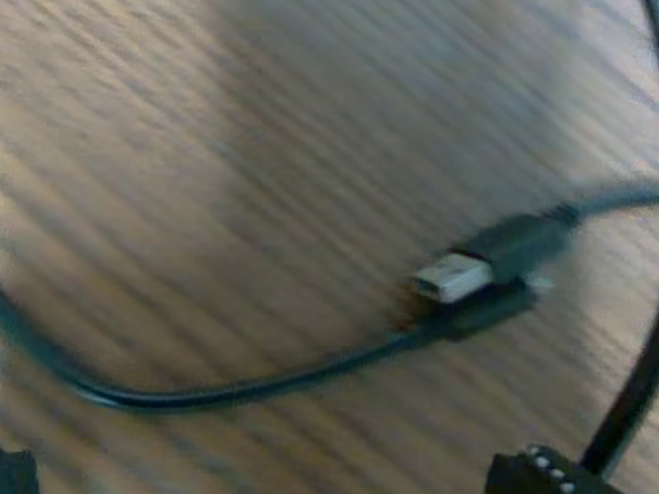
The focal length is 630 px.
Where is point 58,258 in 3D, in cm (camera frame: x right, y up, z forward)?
(-5.7, -0.2, 12.6)

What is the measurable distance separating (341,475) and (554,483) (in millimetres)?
59

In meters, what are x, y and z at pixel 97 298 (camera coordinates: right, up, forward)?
(-0.049, -0.011, 0.127)

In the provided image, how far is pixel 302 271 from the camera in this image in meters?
0.14

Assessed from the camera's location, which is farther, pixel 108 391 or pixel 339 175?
pixel 339 175

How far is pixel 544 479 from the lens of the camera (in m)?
0.09

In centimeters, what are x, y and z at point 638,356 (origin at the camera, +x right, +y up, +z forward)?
(7.7, -2.8, 16.4)

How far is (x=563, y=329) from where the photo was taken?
16.0 centimetres

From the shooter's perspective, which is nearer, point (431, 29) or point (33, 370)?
point (33, 370)

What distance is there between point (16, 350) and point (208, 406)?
0.04 meters

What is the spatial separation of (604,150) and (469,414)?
8.0 cm

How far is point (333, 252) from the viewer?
0.477 feet

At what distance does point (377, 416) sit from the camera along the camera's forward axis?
14.1 cm

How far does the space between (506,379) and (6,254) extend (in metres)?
0.12

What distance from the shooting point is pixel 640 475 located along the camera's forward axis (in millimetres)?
158

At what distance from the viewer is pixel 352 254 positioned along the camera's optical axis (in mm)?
147

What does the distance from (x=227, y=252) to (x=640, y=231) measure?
0.11m

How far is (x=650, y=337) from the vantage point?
0.547 feet

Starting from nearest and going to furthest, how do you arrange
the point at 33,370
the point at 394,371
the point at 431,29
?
the point at 33,370
the point at 394,371
the point at 431,29

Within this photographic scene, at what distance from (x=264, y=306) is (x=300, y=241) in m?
0.02

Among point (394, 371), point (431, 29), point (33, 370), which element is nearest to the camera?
point (33, 370)

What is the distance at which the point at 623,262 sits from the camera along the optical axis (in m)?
0.17

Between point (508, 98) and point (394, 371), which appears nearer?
point (394, 371)
